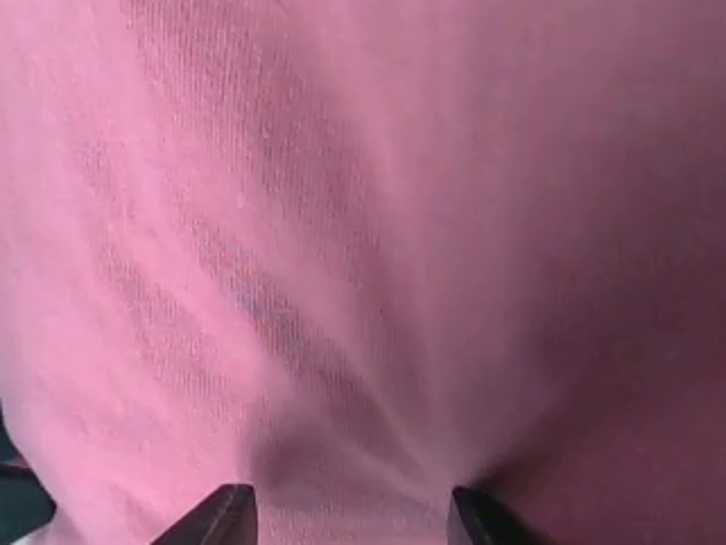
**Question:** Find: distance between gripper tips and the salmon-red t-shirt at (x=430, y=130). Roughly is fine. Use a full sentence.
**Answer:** Measured at the fingertips, my distance to the salmon-red t-shirt at (x=430, y=130) is 7 cm.

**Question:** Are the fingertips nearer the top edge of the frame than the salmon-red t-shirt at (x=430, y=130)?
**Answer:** No.

